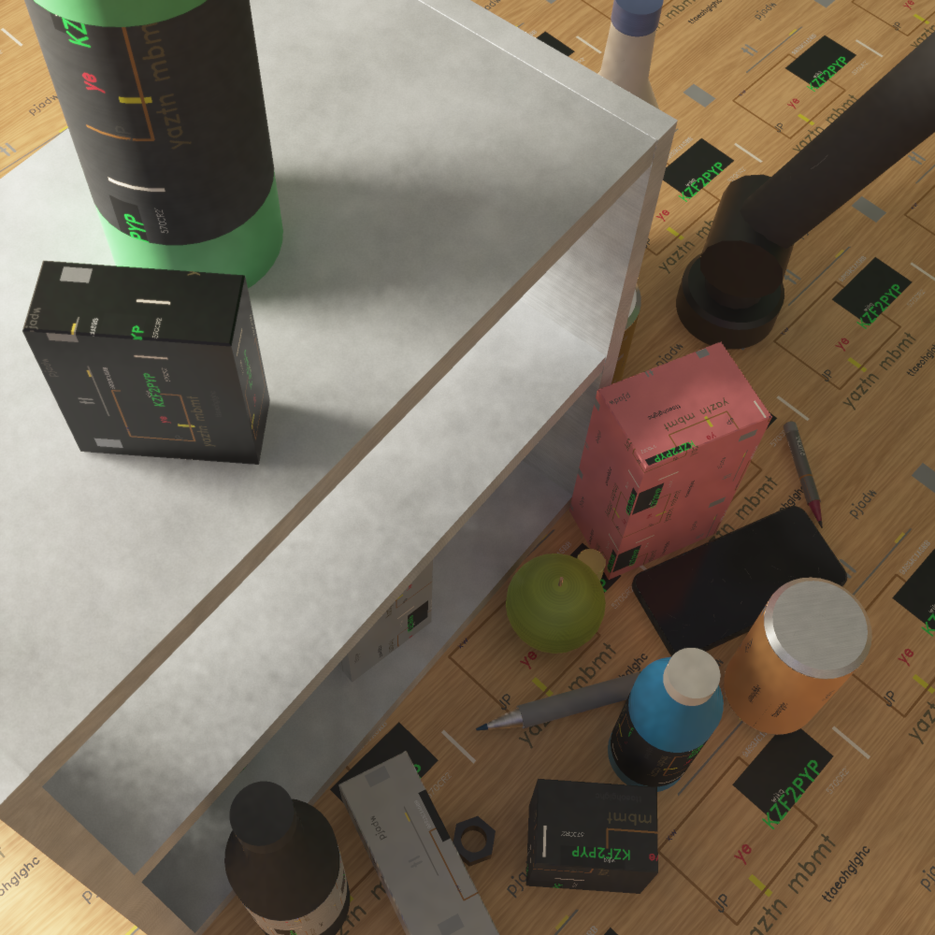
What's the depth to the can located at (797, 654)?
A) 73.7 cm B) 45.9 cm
A

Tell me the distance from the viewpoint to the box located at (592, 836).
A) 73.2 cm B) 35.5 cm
A

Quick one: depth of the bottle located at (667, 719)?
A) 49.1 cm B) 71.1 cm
B

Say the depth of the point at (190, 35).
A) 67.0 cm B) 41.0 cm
B

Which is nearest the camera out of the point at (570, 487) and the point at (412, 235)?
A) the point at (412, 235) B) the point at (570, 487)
A

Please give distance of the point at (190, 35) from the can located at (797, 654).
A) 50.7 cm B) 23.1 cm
A

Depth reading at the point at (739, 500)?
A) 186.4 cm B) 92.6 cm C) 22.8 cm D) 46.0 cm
B

